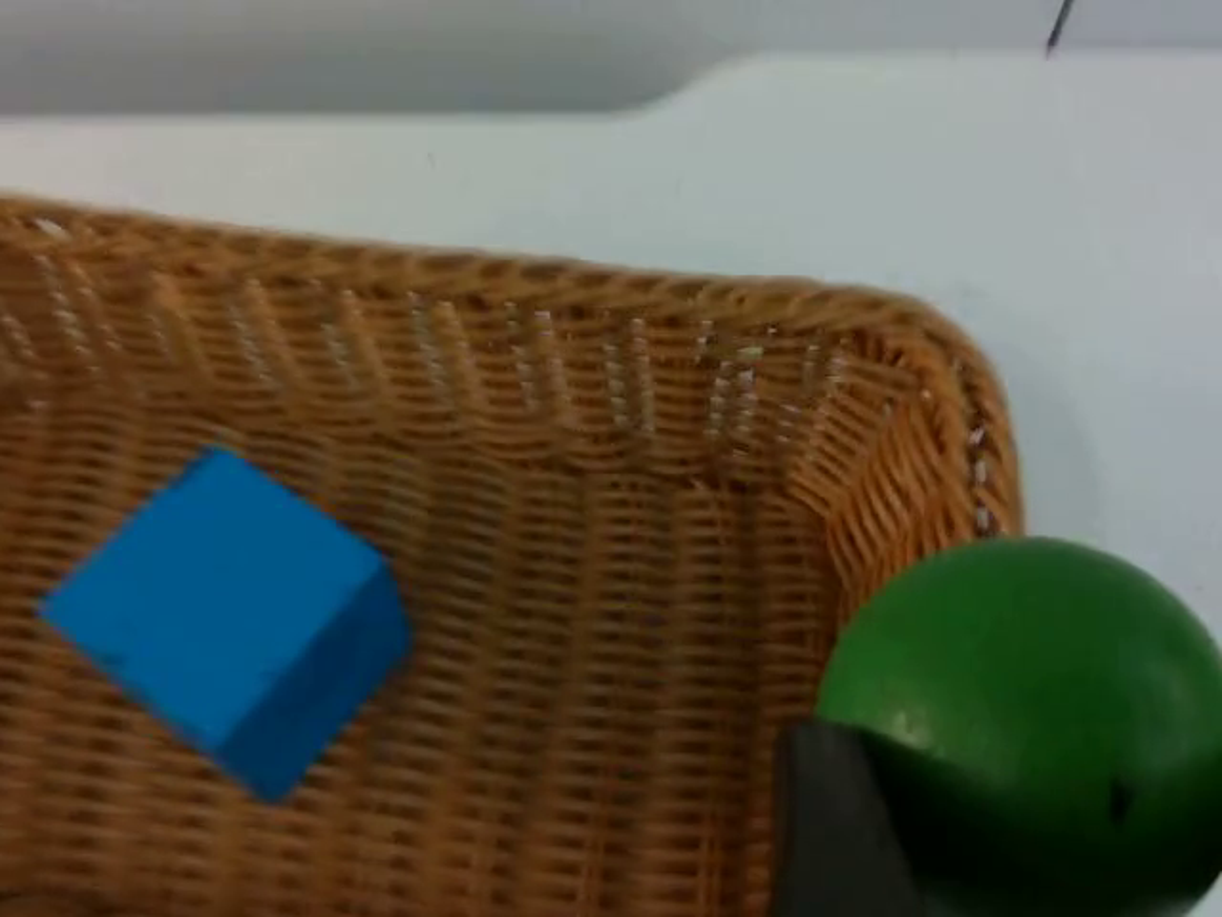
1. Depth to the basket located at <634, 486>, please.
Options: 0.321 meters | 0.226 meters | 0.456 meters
0.321 meters
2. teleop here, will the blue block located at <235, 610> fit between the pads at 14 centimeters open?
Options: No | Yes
Yes
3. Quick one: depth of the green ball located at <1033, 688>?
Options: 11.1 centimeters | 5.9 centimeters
11.1 centimeters
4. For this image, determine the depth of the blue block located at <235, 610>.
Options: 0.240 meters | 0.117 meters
0.240 meters
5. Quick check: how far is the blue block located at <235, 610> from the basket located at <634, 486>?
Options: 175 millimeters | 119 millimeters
119 millimeters
